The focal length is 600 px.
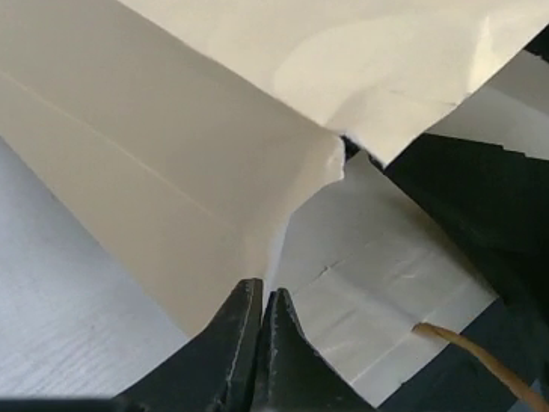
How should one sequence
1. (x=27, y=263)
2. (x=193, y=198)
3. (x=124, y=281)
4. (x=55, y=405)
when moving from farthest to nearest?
1. (x=124, y=281)
2. (x=27, y=263)
3. (x=193, y=198)
4. (x=55, y=405)

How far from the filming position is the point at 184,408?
0.241 feet

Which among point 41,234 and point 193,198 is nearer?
point 193,198

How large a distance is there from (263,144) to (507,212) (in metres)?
0.121

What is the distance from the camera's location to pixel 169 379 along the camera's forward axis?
0.085m

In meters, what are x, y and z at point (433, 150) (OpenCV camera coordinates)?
(0.061, -0.021, 0.228)

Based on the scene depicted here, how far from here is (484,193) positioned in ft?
0.709

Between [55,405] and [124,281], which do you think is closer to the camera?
[55,405]

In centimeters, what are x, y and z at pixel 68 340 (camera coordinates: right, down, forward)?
(-11.5, 7.5, 33.0)

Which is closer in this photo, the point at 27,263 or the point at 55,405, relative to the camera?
the point at 55,405

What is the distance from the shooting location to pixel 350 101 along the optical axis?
11.3 centimetres

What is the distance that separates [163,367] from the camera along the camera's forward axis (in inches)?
3.59

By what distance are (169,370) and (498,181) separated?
16.7 centimetres

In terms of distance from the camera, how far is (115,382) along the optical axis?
34.0 cm

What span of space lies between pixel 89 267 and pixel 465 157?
0.218m

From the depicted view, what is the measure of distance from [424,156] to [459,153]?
0.014 m

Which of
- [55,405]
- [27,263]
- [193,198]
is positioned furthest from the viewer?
[27,263]

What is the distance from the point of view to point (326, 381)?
0.281 feet

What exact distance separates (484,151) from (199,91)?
0.137 m

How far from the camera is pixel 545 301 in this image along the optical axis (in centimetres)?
18.8

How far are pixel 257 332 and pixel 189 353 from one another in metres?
0.017

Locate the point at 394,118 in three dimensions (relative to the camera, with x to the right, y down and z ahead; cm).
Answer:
(2.2, -1.6, 10.9)

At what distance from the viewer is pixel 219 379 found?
8.5 cm
